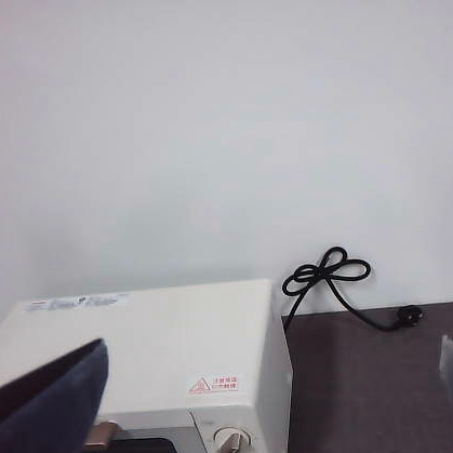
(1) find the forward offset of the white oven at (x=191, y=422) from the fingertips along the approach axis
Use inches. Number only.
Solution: 10.9
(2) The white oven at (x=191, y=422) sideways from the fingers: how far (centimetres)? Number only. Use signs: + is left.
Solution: 8.7
